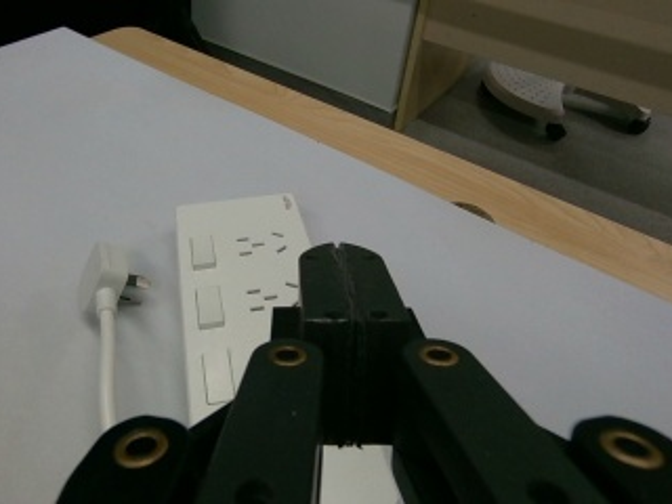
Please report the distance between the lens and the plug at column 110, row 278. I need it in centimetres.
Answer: About 24.9 centimetres.
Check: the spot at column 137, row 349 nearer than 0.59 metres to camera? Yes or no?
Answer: Yes.
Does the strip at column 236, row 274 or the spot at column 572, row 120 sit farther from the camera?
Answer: It's the spot at column 572, row 120.
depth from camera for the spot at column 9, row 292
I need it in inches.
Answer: Roughly 10.8 inches from the viewpoint.
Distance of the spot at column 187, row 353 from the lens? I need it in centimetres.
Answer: 23.3 centimetres.
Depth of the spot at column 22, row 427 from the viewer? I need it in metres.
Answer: The spot at column 22, row 427 sits about 0.219 metres away.
